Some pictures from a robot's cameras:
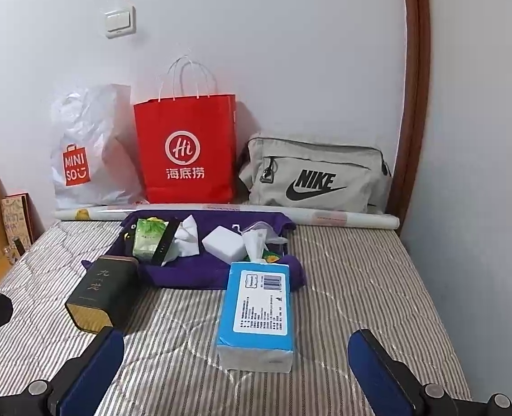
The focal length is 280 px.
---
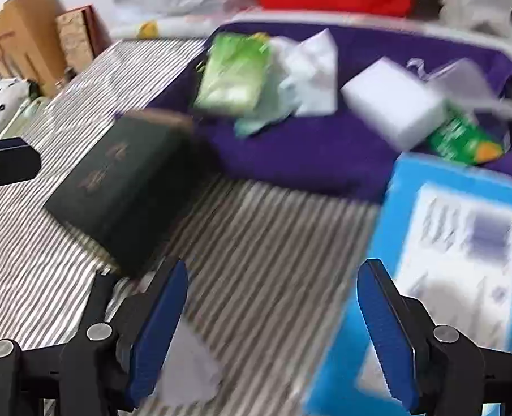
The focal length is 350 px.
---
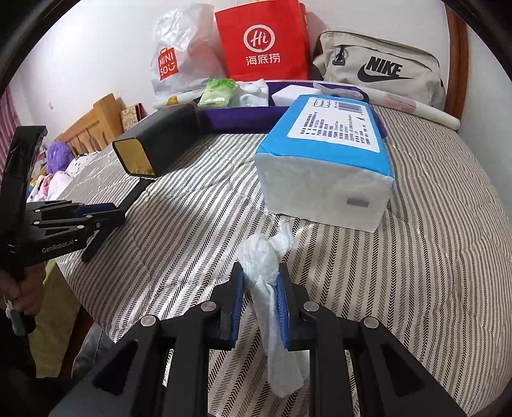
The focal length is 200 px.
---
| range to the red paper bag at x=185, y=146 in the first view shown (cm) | 63.7 |
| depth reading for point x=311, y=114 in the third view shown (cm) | 15.0 |
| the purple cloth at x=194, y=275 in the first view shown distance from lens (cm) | 42.8 |
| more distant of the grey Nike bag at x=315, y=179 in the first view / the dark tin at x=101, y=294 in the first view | grey Nike bag |
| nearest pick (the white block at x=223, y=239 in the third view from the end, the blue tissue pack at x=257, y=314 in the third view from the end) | blue tissue pack |
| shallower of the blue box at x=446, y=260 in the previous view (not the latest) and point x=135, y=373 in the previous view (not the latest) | point x=135, y=373 in the previous view (not the latest) |
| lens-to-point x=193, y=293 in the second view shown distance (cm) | 24.1 |
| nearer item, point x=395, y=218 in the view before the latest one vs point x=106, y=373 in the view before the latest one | point x=106, y=373 in the view before the latest one |
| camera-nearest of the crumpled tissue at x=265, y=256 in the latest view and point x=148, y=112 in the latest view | crumpled tissue at x=265, y=256 in the latest view |
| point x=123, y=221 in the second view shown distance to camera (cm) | 22.5 |
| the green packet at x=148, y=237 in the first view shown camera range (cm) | 47.5 |
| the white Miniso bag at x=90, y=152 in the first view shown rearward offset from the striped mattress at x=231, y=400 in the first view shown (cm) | 30.6 |
